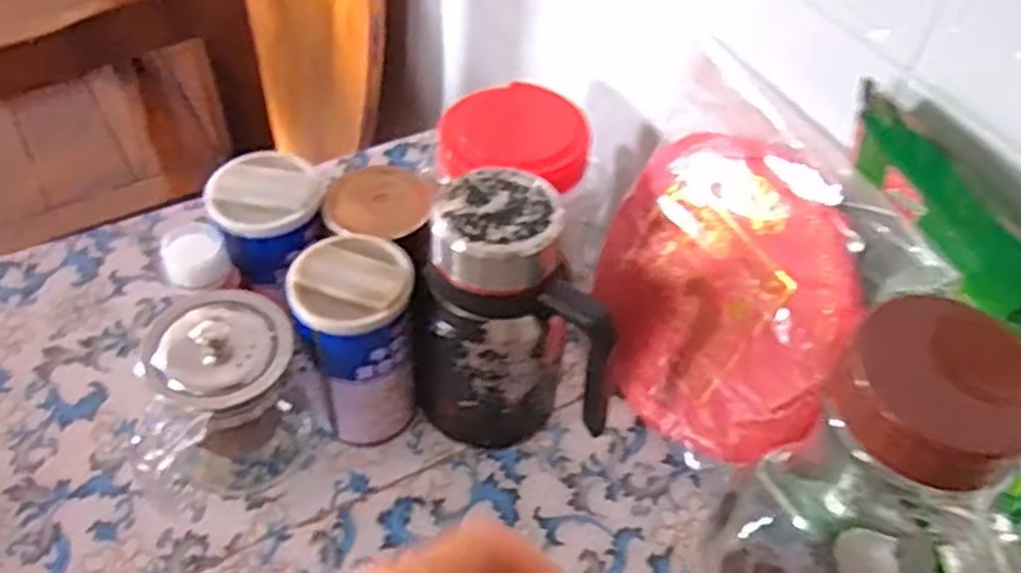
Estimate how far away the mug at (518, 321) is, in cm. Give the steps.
Edges: (510, 167), (510, 446)
Physical size ≈ 16.0 cm
Size in the image = 446 − 167 = 279 px
Focal length ≈ 860 px
Distance from the camera = focal length × physical size ÷ size in the image = 860 × 16.0 ÷ 279 = 49.3 cm
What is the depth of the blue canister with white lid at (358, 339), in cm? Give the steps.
Edges: (350, 233), (350, 444)
Physical size ≈ 12.4 cm
Size in the image = 444 − 233 = 211 px
Distance from the camera = focal length × physical size ÷ size in the image = 860 × 12.4 ÷ 211 = 50.5 cm
